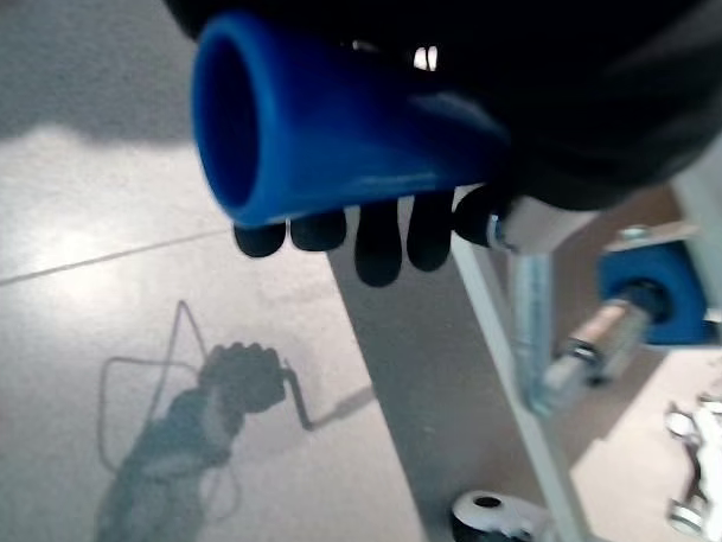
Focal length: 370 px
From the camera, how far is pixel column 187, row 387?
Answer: About 45.1 cm.
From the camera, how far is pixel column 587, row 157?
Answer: About 6.9 cm.
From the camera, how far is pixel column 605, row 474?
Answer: About 80.6 cm.
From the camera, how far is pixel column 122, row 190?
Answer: About 48.5 cm.
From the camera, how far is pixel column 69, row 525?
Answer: About 36.7 cm.
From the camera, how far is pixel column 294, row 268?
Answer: About 55.6 cm.
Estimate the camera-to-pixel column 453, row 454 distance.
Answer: About 58.6 cm.
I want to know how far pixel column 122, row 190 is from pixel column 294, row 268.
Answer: About 23.7 cm.
